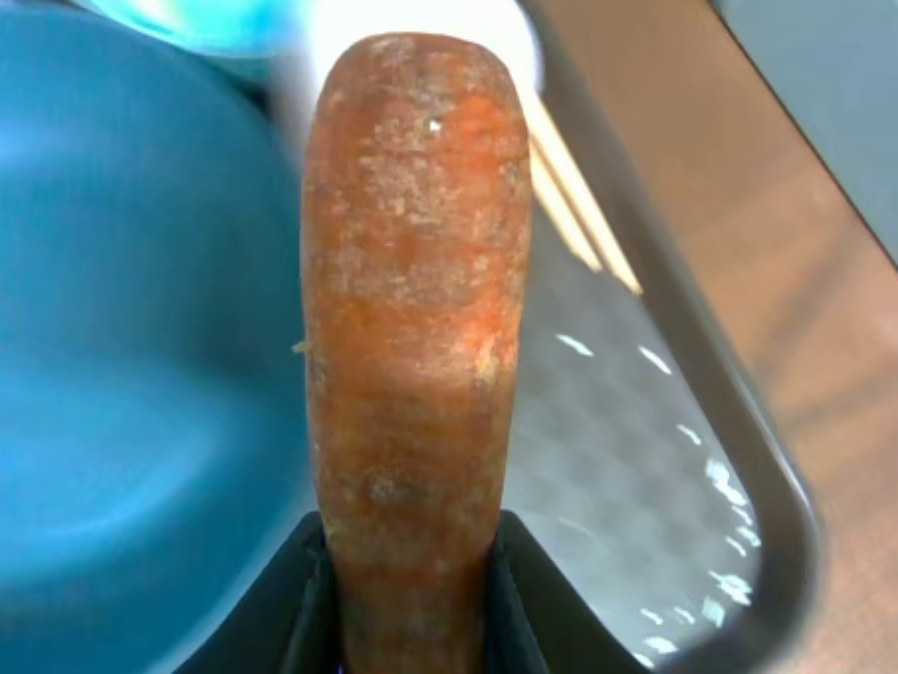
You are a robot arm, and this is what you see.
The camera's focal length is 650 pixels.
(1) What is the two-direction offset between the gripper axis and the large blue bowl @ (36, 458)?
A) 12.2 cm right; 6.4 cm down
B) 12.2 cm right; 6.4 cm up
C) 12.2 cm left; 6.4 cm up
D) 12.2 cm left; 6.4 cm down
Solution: D
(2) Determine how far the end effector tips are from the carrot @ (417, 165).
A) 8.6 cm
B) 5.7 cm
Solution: B
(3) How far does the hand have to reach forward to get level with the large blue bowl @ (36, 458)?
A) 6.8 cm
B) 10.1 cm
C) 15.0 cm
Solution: B
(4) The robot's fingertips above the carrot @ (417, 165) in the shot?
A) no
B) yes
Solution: A
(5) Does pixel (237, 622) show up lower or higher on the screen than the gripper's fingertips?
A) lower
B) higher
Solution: A
